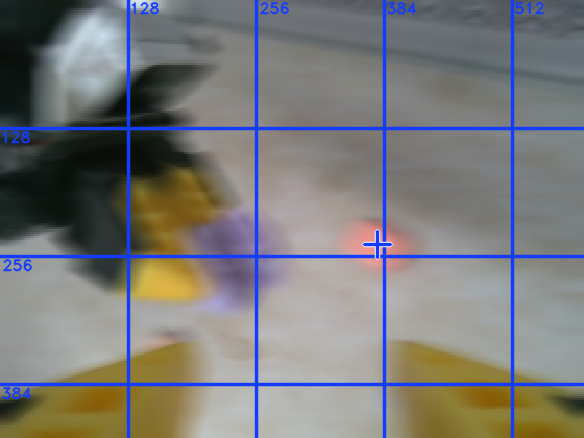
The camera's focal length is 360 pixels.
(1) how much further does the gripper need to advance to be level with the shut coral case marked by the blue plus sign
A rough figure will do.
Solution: 0.25 metres
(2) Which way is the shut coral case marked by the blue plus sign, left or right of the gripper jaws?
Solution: right
